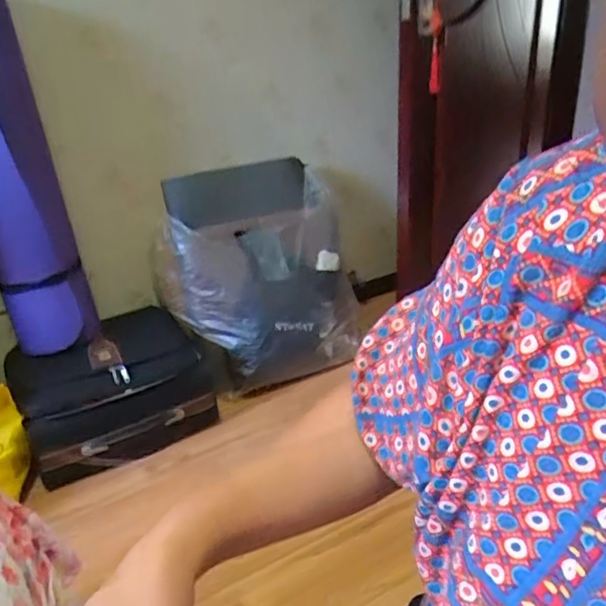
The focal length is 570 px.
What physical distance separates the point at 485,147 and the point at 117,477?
1.374m

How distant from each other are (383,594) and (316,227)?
37.86 inches

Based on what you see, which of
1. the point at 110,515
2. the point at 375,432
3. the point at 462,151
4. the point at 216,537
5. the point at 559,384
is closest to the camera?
the point at 559,384

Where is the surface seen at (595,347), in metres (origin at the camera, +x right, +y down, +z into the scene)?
(0.123, 0.019, 0.240)

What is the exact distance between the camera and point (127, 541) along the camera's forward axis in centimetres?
117.9

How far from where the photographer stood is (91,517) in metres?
1.217

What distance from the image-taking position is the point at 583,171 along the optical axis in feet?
0.848

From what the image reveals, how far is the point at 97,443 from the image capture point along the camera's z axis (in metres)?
1.299

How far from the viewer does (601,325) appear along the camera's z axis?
24.1cm

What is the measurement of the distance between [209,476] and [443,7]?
1.214 meters

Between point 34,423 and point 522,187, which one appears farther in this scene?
point 34,423

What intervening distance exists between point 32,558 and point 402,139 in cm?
121.7

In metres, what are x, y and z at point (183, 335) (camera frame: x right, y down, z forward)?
(-0.319, 0.086, 1.524)

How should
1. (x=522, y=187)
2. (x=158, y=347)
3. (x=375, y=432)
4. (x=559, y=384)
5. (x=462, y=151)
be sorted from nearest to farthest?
(x=559, y=384)
(x=522, y=187)
(x=375, y=432)
(x=158, y=347)
(x=462, y=151)

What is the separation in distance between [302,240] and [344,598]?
0.916 metres

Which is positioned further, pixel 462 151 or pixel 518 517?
pixel 462 151

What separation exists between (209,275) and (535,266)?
4.257 feet

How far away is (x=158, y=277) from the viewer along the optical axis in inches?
60.16

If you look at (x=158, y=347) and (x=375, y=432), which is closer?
(x=375, y=432)

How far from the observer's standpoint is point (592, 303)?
24.8cm

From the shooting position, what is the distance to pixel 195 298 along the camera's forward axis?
151.8 centimetres

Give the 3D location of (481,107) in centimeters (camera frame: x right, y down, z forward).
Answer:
(50.2, -55.3, 160.8)

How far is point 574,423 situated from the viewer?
0.804ft
